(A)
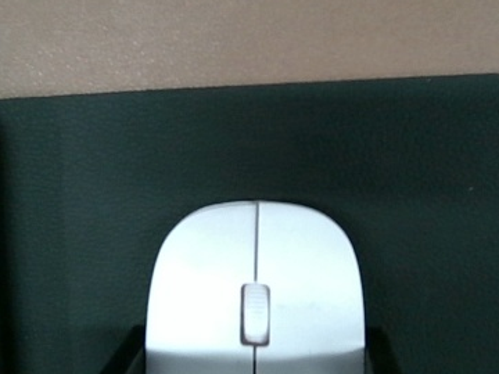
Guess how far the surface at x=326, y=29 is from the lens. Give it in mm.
150
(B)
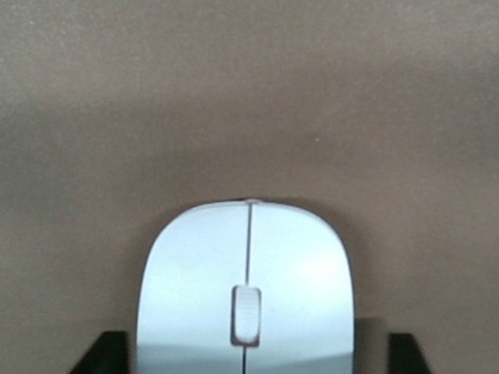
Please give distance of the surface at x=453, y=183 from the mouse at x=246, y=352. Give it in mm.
72
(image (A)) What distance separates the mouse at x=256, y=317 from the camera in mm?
141
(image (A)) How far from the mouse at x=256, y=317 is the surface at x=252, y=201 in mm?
33
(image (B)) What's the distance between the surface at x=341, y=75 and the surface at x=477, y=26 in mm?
38
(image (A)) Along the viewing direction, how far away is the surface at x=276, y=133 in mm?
153
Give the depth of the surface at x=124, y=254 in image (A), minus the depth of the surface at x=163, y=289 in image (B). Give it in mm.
22
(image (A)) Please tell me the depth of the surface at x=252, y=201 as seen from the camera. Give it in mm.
155
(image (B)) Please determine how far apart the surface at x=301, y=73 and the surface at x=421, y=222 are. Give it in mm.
53
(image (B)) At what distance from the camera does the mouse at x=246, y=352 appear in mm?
134
